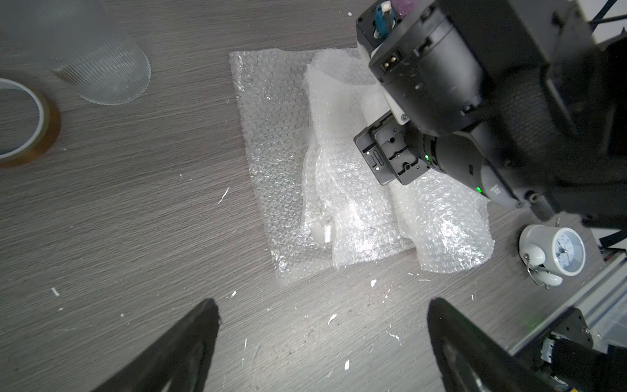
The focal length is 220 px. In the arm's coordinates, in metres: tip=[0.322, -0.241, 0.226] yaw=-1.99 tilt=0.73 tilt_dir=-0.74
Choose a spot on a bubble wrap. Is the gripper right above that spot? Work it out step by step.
Bubble wrap: at (273, 102)
Spot straight below the gripper: (277, 263)
Gap right in the picture ≈ -0.015 m
Gap up in the picture ≈ 0.212 m
Picture right, in the arm's axes = (cos(yaw), sin(yaw)) = (cos(-1.99), sin(-1.99)) = (-0.407, -0.913)
Picture up, in the arm's axes = (-sin(yaw), cos(yaw)) = (0.913, -0.407)
Move = gap right × picture right + gap up × picture up = -0.015 × (-0.407, -0.913) + 0.212 × (0.913, -0.407) = (0.200, -0.073) m
Target = tip + move = (0.322, -0.241) + (0.200, -0.073) = (0.522, -0.314) m
Distance to move = √(0.200² + (-0.073)²) = 0.213 m
Lined up (within 0.02 m)? 0.213 ≥ 0.02, so no
